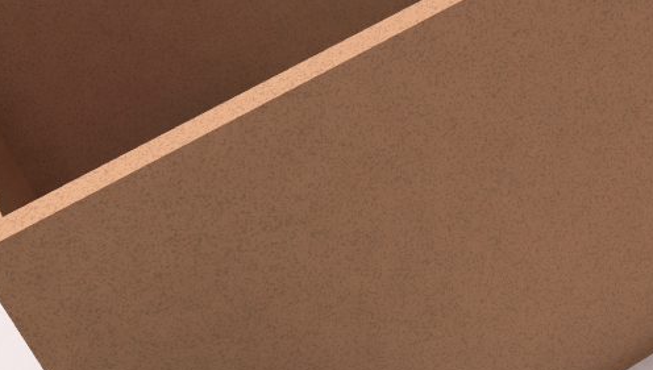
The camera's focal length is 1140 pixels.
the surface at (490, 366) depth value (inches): 19.8
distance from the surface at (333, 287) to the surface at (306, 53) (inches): 10.3
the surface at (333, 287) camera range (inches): 17.7
